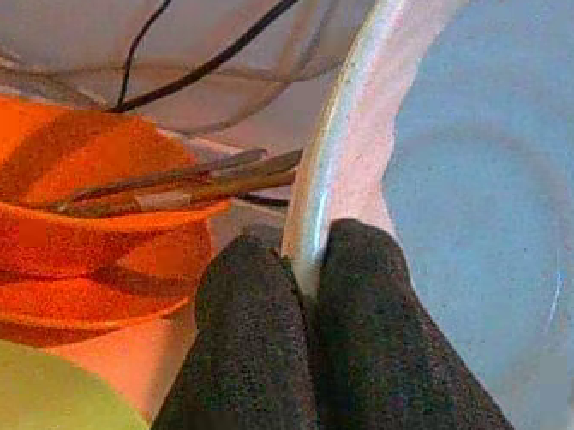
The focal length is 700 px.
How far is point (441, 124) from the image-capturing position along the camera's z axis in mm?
146

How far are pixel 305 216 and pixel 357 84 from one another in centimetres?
1.8

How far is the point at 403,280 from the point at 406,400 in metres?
0.02

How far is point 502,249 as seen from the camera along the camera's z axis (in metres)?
0.16

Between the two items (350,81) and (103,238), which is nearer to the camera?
(350,81)

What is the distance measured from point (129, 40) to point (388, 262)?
1.530ft

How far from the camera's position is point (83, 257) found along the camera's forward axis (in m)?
0.33

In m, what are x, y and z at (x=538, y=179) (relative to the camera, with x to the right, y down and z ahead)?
(0.058, -0.008, 0.163)

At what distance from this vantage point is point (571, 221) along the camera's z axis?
0.17 meters

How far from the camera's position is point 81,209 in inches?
13.99

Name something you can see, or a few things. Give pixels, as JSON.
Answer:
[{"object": "orange bowl", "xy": [17, 194]}]

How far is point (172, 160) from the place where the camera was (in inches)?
16.54

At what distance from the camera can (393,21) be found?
88 millimetres

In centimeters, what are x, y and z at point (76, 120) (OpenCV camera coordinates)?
(-13.4, -5.9, 43.2)

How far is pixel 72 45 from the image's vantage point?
0.51 meters

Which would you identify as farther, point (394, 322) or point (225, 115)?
point (225, 115)

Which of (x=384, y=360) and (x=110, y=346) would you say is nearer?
(x=384, y=360)

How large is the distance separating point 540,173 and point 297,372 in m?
0.11
